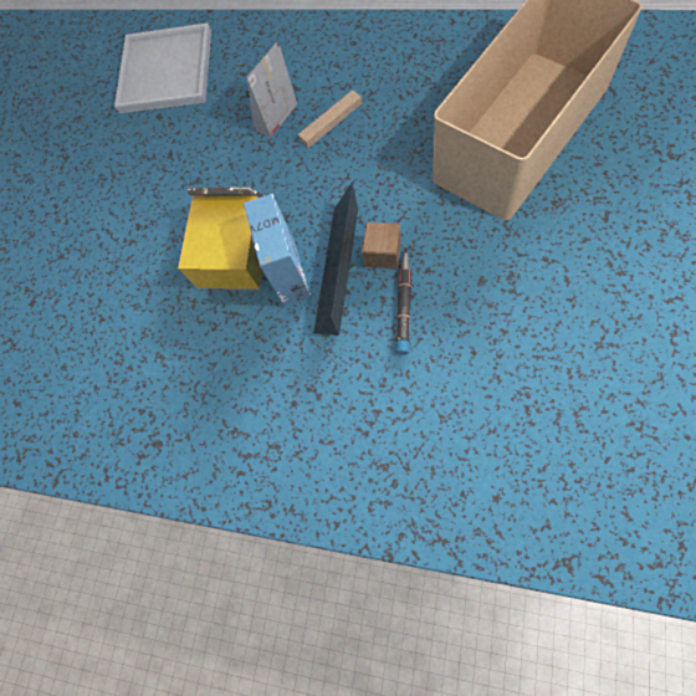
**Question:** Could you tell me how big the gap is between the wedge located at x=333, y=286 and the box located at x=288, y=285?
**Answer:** 9 millimetres

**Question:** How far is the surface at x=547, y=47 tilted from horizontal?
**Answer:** 90°

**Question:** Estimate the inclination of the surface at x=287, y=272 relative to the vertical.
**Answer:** 0°

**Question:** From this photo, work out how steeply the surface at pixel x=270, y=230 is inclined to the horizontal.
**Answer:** 0°

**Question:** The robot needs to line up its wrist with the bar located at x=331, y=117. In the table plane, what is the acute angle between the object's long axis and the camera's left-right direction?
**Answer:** 42°

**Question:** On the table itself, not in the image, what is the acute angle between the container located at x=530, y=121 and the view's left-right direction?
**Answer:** 53°

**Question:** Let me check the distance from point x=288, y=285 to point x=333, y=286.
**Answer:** 46 millimetres

